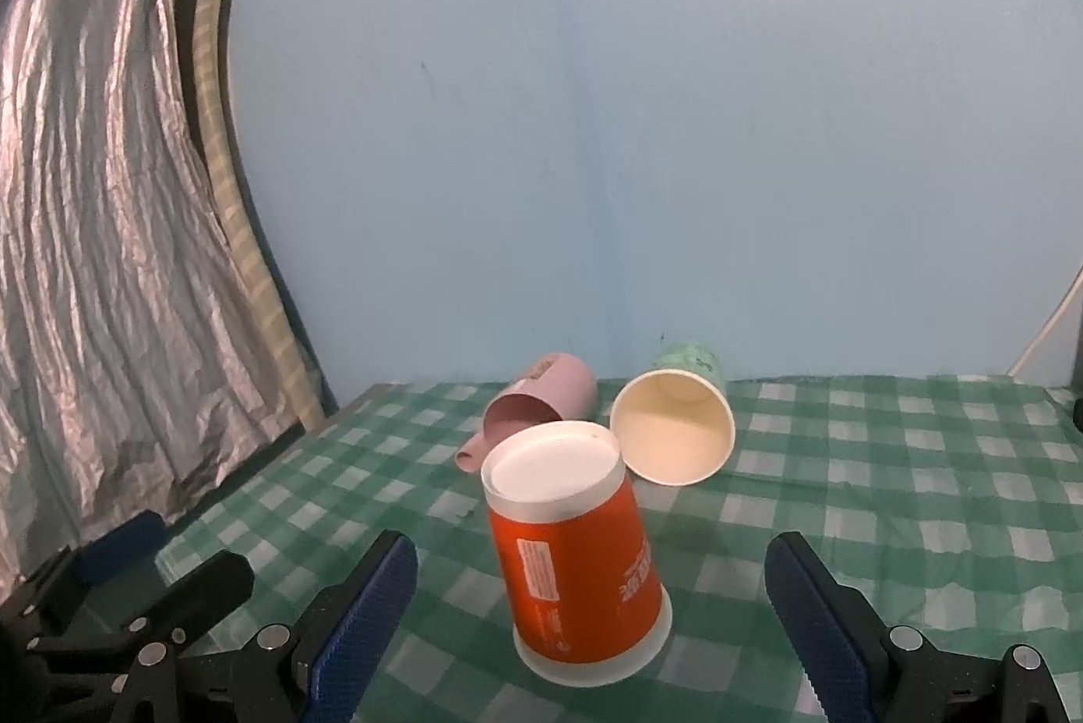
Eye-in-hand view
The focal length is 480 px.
Taking the orange cup at 577,568 as the reference, is the green-patterned paper cup at 679,416 farther or closer from the camera's point of view?
a. closer
b. farther
b

From what you can see, is the orange cup at 577,568 narrow enough to fit between fingers opened to 14 cm?
a. No
b. Yes
b

To get the orange cup at 577,568 to the green-patterned paper cup at 679,416, which way does it have to go in the frame: down or up?
a. down
b. up
b

